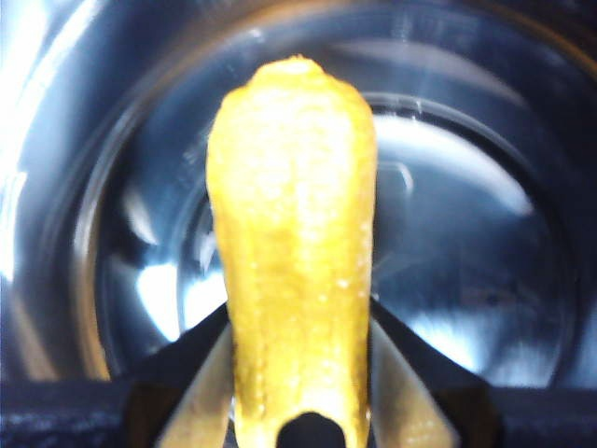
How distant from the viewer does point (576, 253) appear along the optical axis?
138mm

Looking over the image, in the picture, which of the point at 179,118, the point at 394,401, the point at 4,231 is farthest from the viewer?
the point at 179,118

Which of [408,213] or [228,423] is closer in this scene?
[228,423]

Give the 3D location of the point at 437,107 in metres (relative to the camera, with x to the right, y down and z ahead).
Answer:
(0.044, -0.038, 0.141)

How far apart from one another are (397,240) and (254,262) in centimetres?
7.4

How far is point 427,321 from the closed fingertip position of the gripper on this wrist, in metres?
0.051

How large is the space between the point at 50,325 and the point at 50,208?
36mm

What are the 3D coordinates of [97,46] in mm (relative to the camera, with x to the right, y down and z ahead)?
(-54, -46, 110)

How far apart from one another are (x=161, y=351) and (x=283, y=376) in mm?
27

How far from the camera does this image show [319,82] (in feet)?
0.299

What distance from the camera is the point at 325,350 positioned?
0.305ft

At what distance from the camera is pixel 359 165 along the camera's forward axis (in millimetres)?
90

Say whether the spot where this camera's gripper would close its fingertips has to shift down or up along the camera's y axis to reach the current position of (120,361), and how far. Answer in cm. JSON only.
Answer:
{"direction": "down", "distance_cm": 1.9}

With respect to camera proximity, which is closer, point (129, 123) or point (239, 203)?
point (239, 203)

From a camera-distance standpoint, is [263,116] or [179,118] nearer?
[263,116]

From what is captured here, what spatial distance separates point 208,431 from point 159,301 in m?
0.092

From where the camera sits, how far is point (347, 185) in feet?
0.294

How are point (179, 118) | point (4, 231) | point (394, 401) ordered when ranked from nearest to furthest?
point (394, 401)
point (4, 231)
point (179, 118)

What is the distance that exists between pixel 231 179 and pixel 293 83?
0.025 metres

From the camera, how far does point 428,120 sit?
144 millimetres

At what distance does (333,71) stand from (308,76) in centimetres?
5.0

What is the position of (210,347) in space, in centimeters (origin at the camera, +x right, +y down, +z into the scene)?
(-2.0, 2.6, 8.8)

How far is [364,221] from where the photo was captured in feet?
0.310

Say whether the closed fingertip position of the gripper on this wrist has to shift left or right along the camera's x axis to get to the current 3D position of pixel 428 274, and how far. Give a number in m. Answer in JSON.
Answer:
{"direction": "right", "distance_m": 0.043}

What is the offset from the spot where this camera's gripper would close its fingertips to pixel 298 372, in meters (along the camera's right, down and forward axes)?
(-0.003, 0.004, -0.030)

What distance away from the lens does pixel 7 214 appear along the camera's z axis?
0.114 m

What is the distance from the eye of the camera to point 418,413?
69 mm
